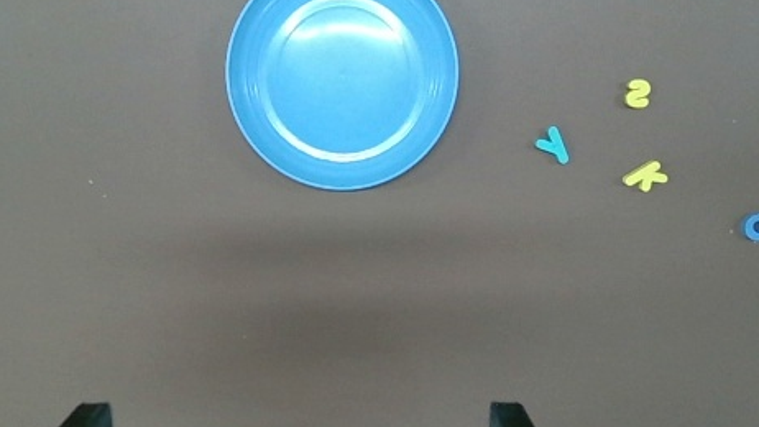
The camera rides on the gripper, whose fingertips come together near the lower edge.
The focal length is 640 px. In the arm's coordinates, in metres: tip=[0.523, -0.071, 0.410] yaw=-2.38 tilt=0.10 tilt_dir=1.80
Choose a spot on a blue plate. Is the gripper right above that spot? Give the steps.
Blue plate: pixel (344, 58)
Spot straight below the gripper: (354, 169)
Gap right in the image ≈ -0.009 m
Gap up in the image ≈ 0.095 m
Image right, in the arm's axes = (cos(yaw), sin(yaw)) = (cos(-2.38), sin(-2.38)) = (-0.724, -0.690)
Image up, in the arm's axes = (-sin(yaw), cos(yaw)) = (0.690, -0.724)
Move = gap right * image right + gap up * image up = -0.009 * (-0.724, -0.690) + 0.095 * (0.690, -0.724) = (0.072, -0.063) m
New position = tip + move = (0.523, -0.071) + (0.072, -0.063) = (0.595, -0.134) m
Length of the move = sqrt(0.072^2 + (-0.063)^2) = 0.096 m
Lined up (within 0.02 m)? 0.096 >= 0.02, so no
